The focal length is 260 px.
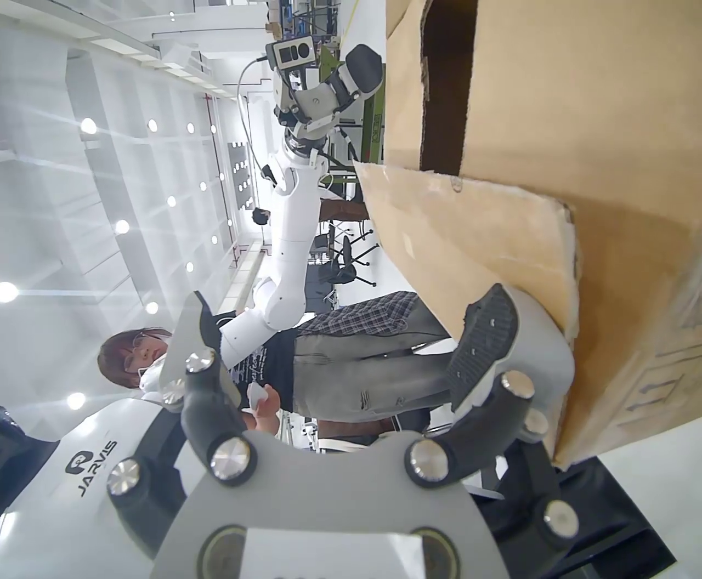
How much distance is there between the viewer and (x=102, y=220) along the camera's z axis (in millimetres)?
4622

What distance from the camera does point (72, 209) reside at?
3995 mm

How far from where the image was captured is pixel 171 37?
16.007 ft

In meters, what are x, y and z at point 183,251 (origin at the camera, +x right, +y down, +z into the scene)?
(-4.015, -0.723, 6.619)

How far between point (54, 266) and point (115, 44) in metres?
3.802

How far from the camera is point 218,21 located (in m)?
4.907

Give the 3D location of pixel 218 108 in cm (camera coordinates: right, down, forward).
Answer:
(-326.8, -456.9, 676.8)

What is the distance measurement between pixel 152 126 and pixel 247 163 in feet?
7.754

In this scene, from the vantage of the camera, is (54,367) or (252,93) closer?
(54,367)

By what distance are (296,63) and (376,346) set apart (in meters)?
0.750

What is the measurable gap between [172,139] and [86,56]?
228.0cm

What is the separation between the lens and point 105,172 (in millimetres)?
4548

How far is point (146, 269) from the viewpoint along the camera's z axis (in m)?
5.572

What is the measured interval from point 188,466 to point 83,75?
6.363 metres

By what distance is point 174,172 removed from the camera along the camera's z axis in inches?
242.33

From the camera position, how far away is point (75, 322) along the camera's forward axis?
13.394 ft

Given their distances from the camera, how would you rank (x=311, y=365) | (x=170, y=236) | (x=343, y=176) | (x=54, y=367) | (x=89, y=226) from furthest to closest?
(x=170, y=236), (x=89, y=226), (x=54, y=367), (x=343, y=176), (x=311, y=365)

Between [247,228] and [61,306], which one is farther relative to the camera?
[247,228]

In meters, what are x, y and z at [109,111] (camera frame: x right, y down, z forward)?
(-4.205, -3.088, 4.452)

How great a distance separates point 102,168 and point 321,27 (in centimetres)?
482.1

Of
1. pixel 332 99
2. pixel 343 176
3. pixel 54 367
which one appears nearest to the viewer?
pixel 332 99

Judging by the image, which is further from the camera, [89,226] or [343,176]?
[89,226]

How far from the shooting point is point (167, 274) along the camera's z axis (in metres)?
6.123
